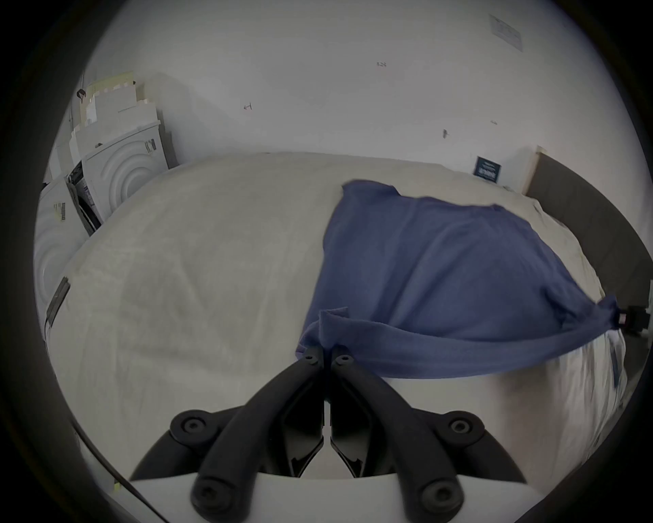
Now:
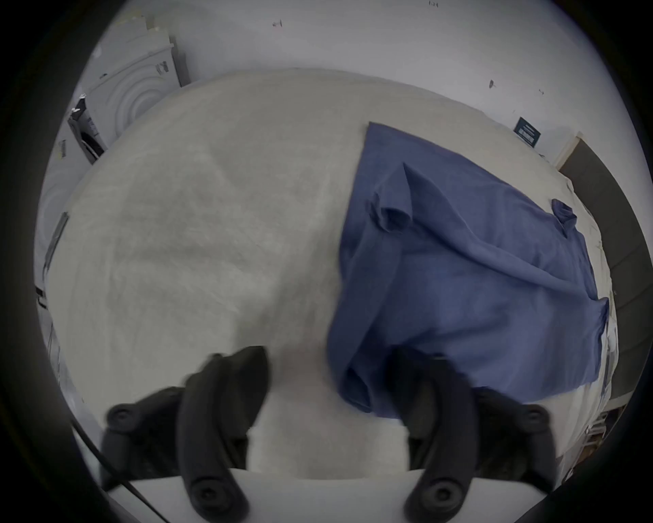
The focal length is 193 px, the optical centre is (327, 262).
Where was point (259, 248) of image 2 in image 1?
[219, 356]
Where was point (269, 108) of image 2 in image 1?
[231, 215]
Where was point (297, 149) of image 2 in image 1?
[248, 266]
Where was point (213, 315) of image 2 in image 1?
[193, 400]
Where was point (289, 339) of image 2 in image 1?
hidden
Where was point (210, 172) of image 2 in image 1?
[185, 286]
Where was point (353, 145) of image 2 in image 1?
[292, 256]
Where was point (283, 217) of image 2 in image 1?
[235, 331]
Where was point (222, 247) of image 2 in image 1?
[196, 353]
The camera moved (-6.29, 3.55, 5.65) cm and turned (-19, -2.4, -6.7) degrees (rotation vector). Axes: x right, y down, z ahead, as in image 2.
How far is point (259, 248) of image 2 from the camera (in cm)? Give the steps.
Match in image 1: (219, 356)
Lens distortion: too large to triangulate
Depth: about 13.8 cm
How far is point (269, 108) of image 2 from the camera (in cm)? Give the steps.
Match in image 1: (231, 215)
Lens distortion: too large to triangulate
Depth: about 25.3 cm
